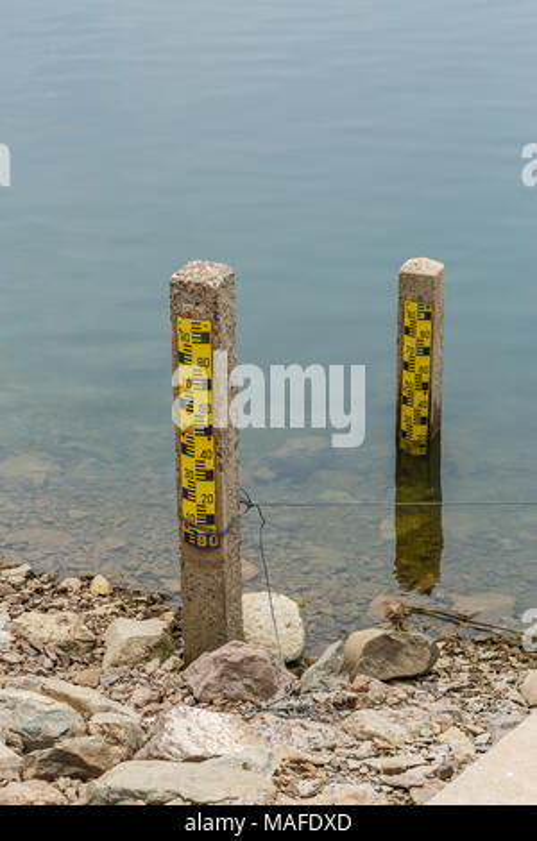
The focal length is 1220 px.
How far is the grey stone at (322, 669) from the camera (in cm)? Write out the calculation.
Endpoints: (344, 645), (300, 691)
True size ~ 37.5 cm
Size in pixels = sqrt((344 - 300)**2 + (691 - 645)**2) = 64 px
Distance from the camera = focal length * true size / size in pixels = 1220 * 37.5 / 64 = 714.8 cm
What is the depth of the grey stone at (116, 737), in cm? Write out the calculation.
Endpoints: (94, 714), (140, 747)
True size ~ 26.5 cm
Size in pixels = sqrt((140 - 94)**2 + (747 - 714)**2) = 57 px
Distance from the camera = focal length * true size / size in pixels = 1220 * 26.5 / 57 = 567.2 cm
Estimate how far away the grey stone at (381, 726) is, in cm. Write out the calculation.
Endpoints: (344, 723), (411, 738)
True size ~ 33.6 cm
Size in pixels = sqrt((411 - 344)**2 + (738 - 723)**2) = 69 px
Distance from the camera = focal length * true size / size in pixels = 1220 * 33.6 / 69 = 594.1 cm
